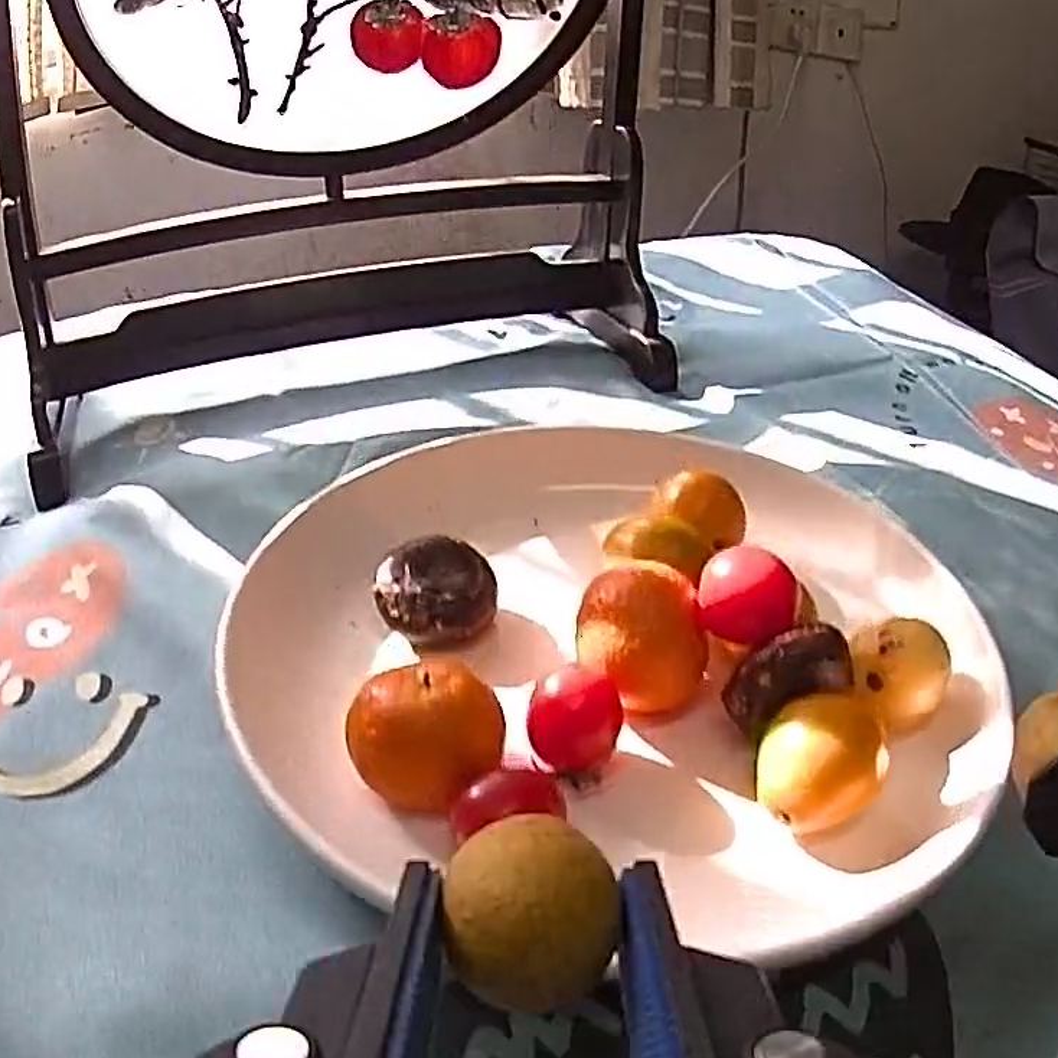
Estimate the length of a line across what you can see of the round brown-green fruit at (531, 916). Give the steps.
Actual size ~ 2.8 cm
Edges: (531, 815), (531, 1014)
Apparent size = 1014 - 815 = 199 px
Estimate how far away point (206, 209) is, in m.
0.919
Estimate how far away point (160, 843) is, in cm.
24.4
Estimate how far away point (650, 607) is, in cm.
26.1
